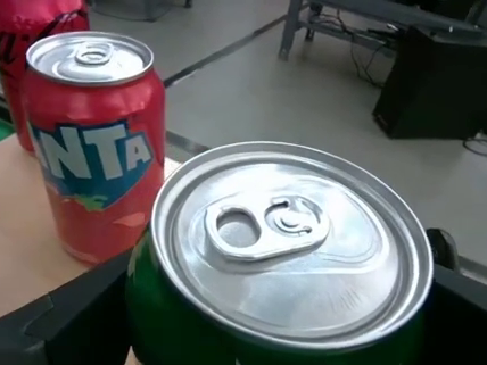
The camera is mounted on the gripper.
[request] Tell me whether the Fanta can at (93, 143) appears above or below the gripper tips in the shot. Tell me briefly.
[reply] In the shot, the Fanta can at (93, 143) is above the gripper tips.
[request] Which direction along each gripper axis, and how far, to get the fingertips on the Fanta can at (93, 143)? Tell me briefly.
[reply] Move the gripper 7.1cm left, 2.3cm up and 6.3cm forward.
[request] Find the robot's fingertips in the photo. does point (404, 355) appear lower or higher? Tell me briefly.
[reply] In the photo, point (404, 355) appears lower than the robot's fingertips.
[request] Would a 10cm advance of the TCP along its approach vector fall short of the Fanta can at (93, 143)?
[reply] No
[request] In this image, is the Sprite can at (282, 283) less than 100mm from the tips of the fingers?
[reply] Yes
